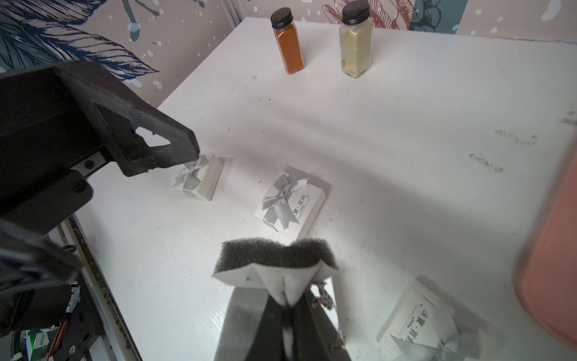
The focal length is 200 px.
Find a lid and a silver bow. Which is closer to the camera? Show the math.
Lid: pixel (355, 11), depth ~ 32.1 cm
Silver bow: pixel (275, 203), depth ~ 27.7 cm
Comparison: 27.7 < 32.1
Closer: silver bow
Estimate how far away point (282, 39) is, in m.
0.401
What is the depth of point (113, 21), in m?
0.490
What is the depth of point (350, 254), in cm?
26.5
